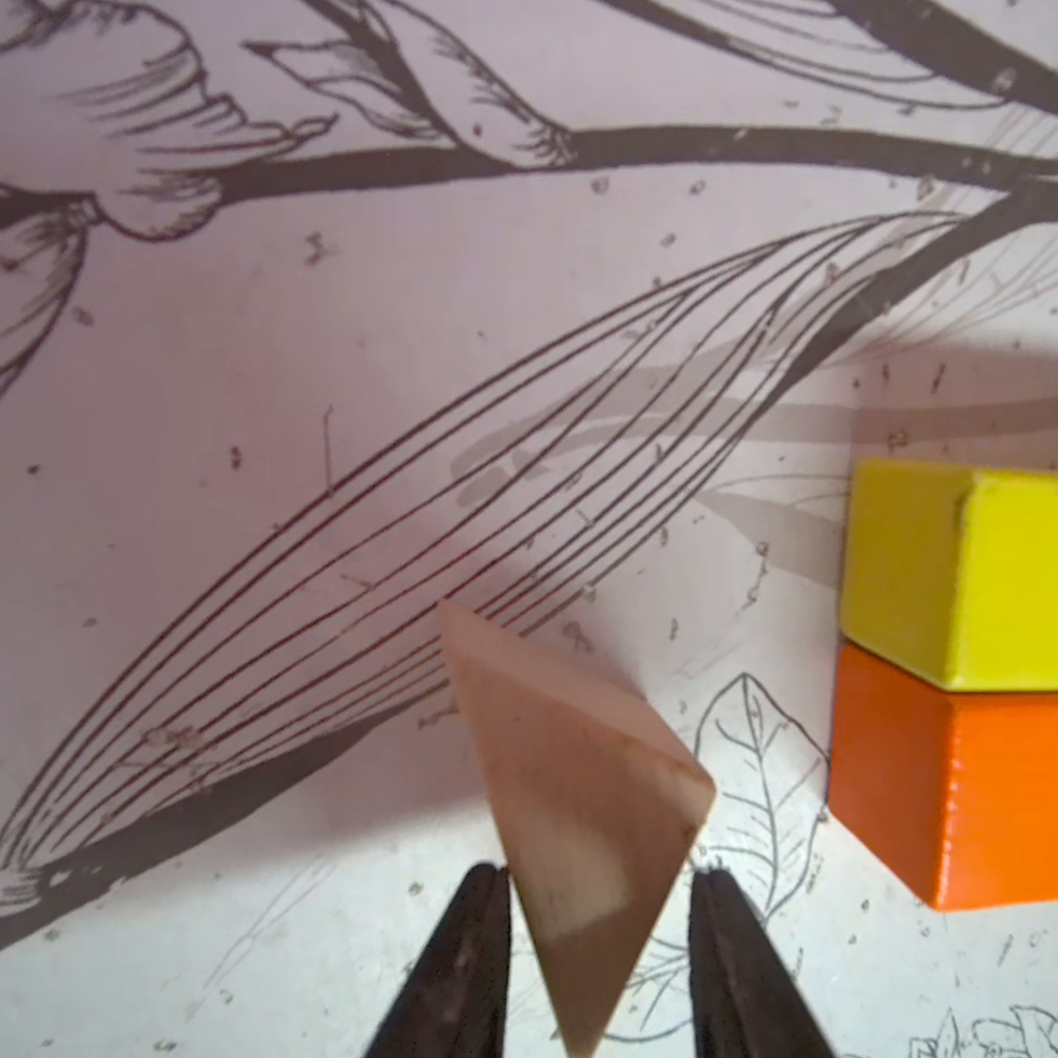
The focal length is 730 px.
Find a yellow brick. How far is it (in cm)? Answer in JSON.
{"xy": [1017, 580], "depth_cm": 10.2}
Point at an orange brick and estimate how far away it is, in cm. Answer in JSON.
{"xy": [1017, 796], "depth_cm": 10.5}
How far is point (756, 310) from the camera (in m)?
0.122
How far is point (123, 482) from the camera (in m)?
0.104
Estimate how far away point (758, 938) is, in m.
0.078
